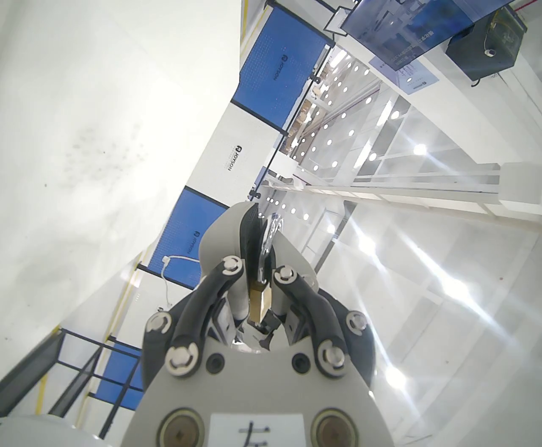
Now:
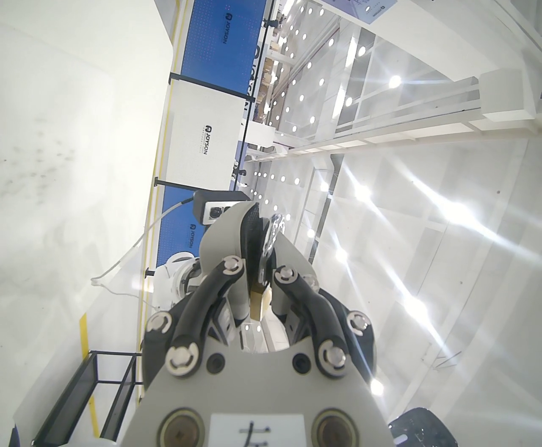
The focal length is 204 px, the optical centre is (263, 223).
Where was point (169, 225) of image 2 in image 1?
[174, 227]
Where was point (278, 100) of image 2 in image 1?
[307, 139]
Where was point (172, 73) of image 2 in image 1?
hidden
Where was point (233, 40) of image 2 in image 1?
[282, 79]
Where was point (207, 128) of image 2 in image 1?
[238, 147]
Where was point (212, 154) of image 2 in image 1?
[235, 172]
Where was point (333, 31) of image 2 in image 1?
[372, 91]
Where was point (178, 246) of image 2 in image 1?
[177, 249]
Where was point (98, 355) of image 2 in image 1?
[67, 335]
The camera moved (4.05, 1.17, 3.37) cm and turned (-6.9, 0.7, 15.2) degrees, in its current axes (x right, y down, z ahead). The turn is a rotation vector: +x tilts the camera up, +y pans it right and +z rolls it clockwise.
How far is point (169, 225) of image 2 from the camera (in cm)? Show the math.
Same point in image 1: (174, 227)
Lens distortion: small
Corrected for the turn = (174, 227) rotated by (6.9, -0.7, -15.2) degrees = (172, 226)
Disparity in x = 172 - 169 = 3 px, too small to triangulate
Depth ≈ 308.9 cm
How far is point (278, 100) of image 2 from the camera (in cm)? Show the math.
Same point in image 1: (307, 139)
Lens distortion: small
Corrected for the turn = (307, 139) rotated by (6.9, -0.7, -15.2) degrees = (279, 100)
Disparity in x = 279 - 278 = 1 px, too small to triangulate
Depth ≈ 684.5 cm
